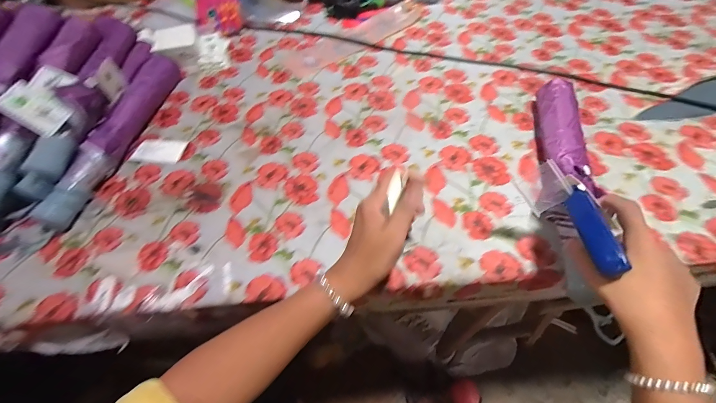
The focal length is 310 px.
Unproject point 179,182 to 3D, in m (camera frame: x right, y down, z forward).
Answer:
(-0.248, -0.027, 0.437)

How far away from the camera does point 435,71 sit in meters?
0.57

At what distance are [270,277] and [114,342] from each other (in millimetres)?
212

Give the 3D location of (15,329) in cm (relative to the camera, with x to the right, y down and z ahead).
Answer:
(-36.5, 13.6, 33.8)

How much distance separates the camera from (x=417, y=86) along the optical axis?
0.55 metres

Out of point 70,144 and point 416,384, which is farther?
point 416,384

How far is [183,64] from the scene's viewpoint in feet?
1.86

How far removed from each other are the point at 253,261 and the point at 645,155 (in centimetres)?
54.9

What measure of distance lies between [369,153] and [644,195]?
1.187ft

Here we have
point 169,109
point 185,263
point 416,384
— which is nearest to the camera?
point 185,263

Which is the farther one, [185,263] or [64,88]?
[64,88]

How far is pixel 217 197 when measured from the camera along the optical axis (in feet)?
1.40

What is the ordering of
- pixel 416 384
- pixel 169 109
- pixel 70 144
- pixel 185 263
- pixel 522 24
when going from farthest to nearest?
pixel 416 384 → pixel 522 24 → pixel 169 109 → pixel 70 144 → pixel 185 263

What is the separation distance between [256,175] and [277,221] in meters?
0.09

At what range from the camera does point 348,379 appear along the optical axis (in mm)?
954

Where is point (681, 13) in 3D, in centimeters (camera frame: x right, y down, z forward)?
(66.5, -38.7, 64.3)

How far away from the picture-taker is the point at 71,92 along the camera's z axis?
1.405ft

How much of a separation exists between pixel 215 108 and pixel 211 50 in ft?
0.50

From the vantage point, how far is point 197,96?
53.6 centimetres

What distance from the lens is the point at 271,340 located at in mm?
302

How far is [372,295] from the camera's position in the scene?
0.36 metres

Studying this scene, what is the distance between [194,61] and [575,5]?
0.80m

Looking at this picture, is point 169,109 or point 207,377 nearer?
point 207,377
